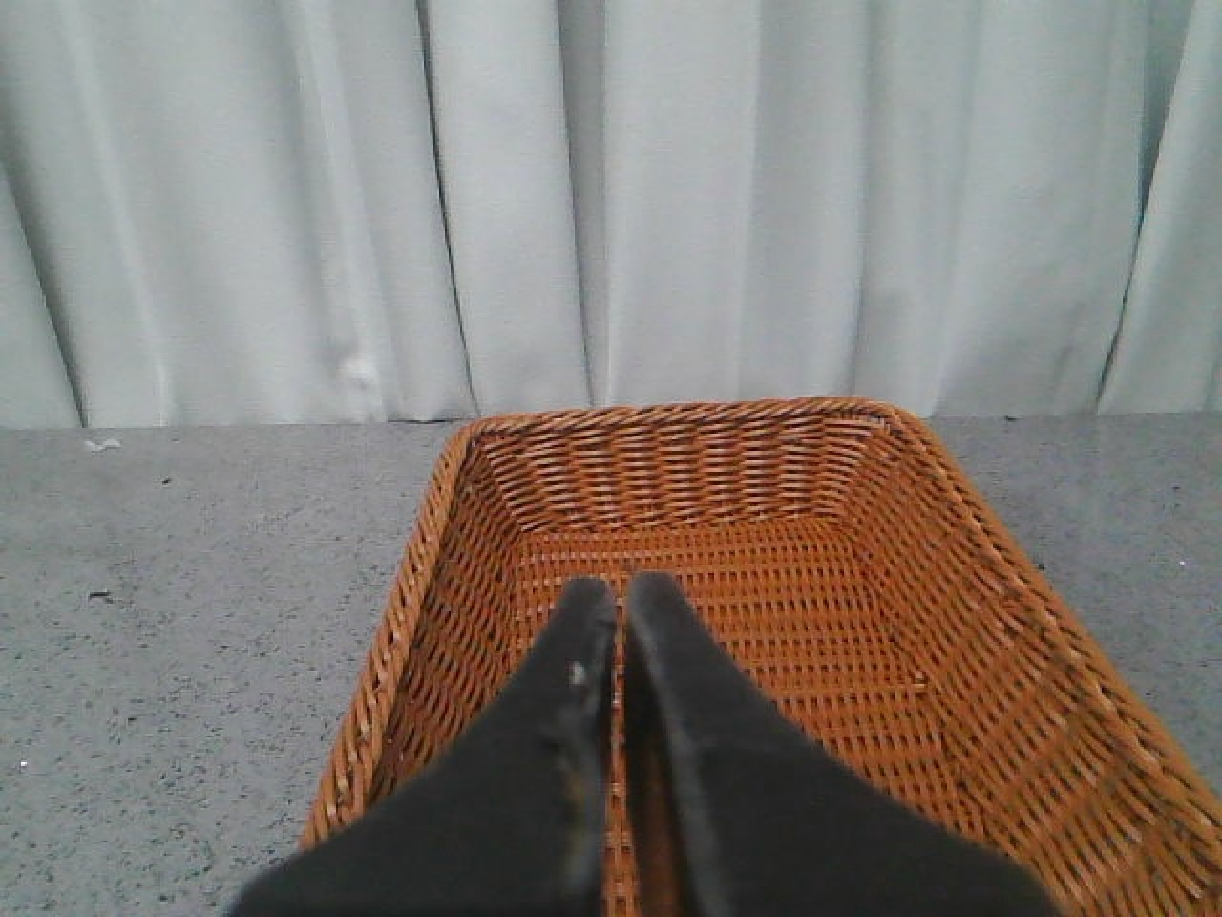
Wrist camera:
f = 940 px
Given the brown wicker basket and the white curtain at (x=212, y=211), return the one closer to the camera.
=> the brown wicker basket
